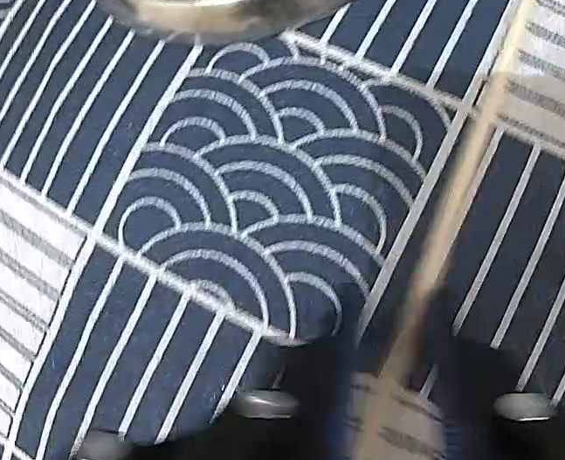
How much is the distance from the single chopstick seen at (484, 127) to the tablecloth seen at (251, 170)? (in centimetres) Answer: Approx. 6.1 cm
Looking at this photo, what's the depth of the tablecloth seen at (251, 170)? (in centimetres) Answer: Approx. 13.8 cm
Distance of the single chopstick seen at (484, 127) from the lens? (in centimetres) Answer: Approx. 12.9 cm
Give the depth of the spot at (440, 341) relative to the camera. (in centimetres) Answer: Approx. 12.2 cm
Does the spot at (539, 364) sit beyond the 5.8 cm mark from the camera? Answer: Yep
